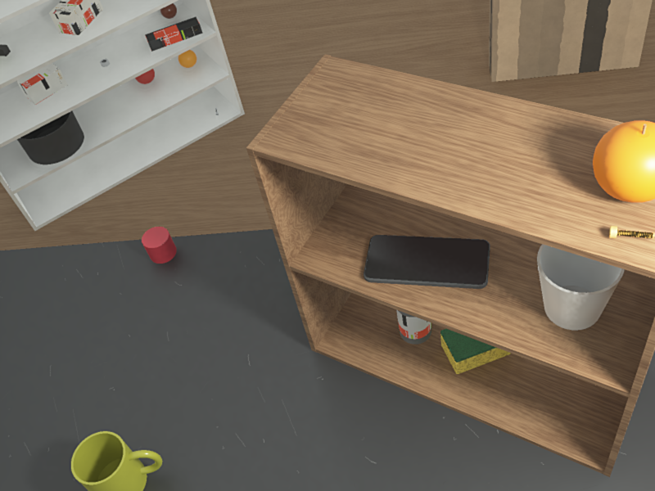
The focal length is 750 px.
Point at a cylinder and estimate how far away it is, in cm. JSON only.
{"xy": [159, 245], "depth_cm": 129.9}
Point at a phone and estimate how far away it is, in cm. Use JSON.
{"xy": [427, 261], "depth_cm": 95.6}
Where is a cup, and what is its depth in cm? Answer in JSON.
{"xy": [575, 279], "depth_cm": 89.7}
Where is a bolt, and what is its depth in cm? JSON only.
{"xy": [628, 233], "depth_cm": 67.5}
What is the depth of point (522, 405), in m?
1.049
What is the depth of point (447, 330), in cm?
109.8
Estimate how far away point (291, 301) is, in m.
1.235
